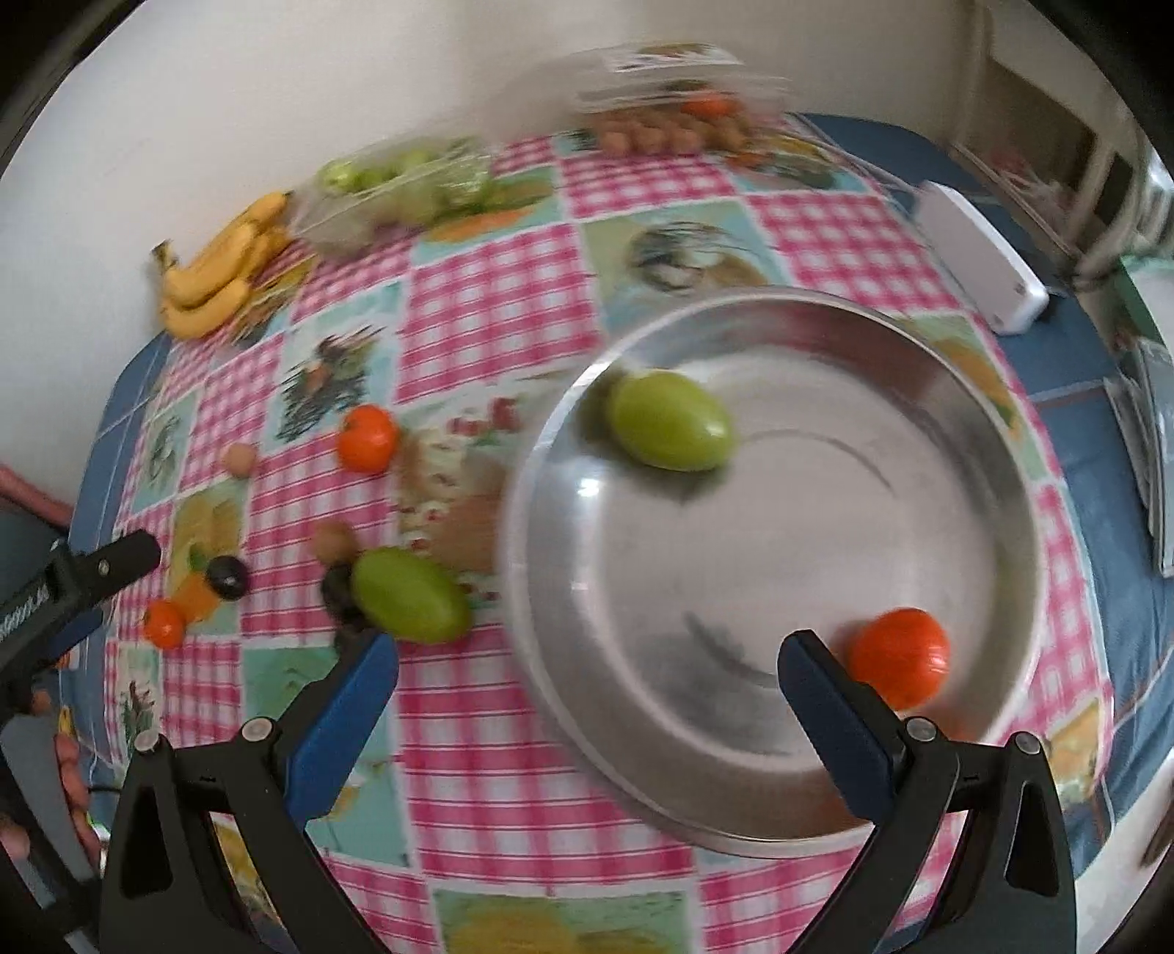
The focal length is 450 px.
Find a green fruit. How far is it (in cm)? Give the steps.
Position in the image: (672, 420)
Endpoints: (603, 416), (732, 424)
Apparent span = sqrt((732 - 603)^2 + (424 - 416)^2) = 129 px
True span: about 5.4 cm
Depth = focal length * true span / apparent span = 450 * 5.4 / 129 = 18.8 cm
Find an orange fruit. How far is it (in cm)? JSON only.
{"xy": [901, 655], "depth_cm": 12.2}
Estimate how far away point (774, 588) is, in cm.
17.4
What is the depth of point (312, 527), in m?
0.229
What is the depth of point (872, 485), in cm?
17.9
